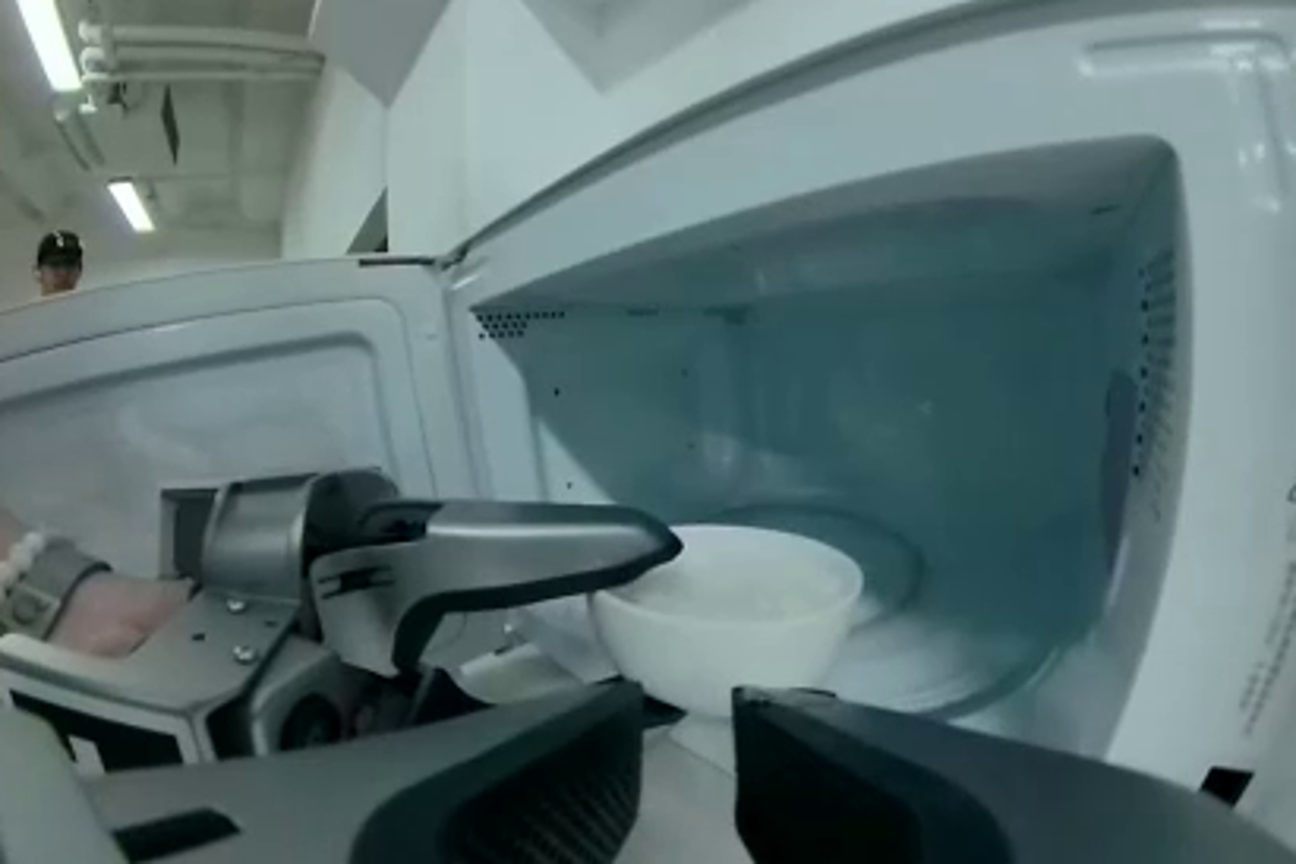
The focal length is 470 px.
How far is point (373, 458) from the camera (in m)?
0.217
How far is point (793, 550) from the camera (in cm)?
19.0
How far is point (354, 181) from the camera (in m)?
1.097
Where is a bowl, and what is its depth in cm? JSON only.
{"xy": [780, 625], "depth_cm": 12.3}
